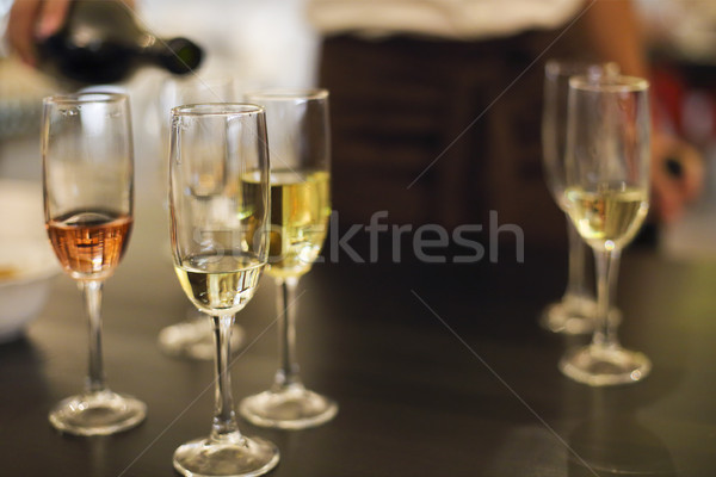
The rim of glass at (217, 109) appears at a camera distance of seventy-two centimetres.
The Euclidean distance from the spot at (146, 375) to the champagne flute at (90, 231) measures twelve centimetres.
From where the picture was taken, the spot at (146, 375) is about eighty-seven centimetres away.
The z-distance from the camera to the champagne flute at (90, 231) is seventy-nine centimetres.
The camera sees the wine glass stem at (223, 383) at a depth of seventy-five centimetres.
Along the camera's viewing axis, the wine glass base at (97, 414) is eighty centimetres out.
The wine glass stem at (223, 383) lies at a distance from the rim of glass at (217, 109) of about fifteen centimetres.
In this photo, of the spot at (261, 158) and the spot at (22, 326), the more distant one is the spot at (22, 326).
